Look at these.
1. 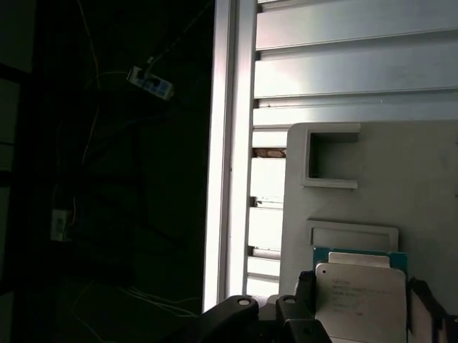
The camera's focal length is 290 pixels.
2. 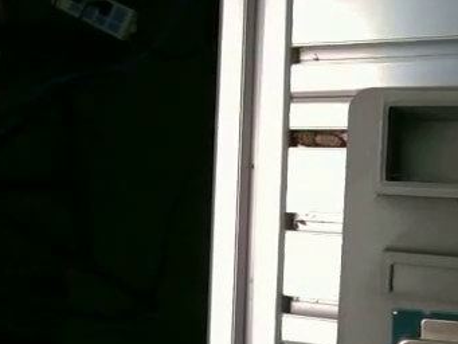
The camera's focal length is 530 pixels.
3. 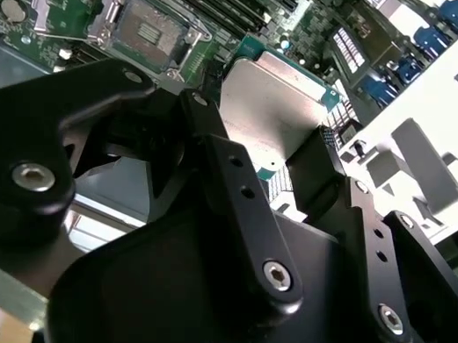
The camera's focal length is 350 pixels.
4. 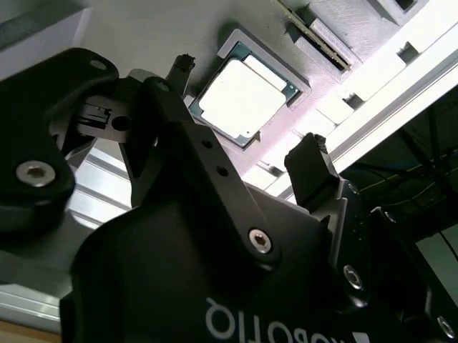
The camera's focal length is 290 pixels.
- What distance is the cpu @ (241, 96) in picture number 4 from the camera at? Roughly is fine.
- Roughly 17 cm
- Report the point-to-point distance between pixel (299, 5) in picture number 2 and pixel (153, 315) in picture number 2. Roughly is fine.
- Roughly 98 cm
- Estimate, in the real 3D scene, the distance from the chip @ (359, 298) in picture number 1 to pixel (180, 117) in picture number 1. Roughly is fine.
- Roughly 106 cm
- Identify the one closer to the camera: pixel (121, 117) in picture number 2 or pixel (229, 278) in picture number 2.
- Pixel (229, 278) in picture number 2
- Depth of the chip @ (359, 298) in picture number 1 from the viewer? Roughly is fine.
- Roughly 12 cm
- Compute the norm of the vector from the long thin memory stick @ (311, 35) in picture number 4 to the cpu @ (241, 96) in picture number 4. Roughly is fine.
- Roughly 5 cm
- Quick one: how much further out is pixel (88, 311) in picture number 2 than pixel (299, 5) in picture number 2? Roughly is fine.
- Roughly 94 cm
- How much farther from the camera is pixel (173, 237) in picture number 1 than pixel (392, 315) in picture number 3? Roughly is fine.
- 103 cm
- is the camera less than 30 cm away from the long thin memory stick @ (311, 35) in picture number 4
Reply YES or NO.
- YES
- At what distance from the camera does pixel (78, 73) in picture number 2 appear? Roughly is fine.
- Roughly 118 cm
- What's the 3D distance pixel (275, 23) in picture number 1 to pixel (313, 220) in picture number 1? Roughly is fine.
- Roughly 13 cm
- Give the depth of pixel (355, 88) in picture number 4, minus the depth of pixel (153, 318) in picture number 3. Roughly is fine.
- 13 cm
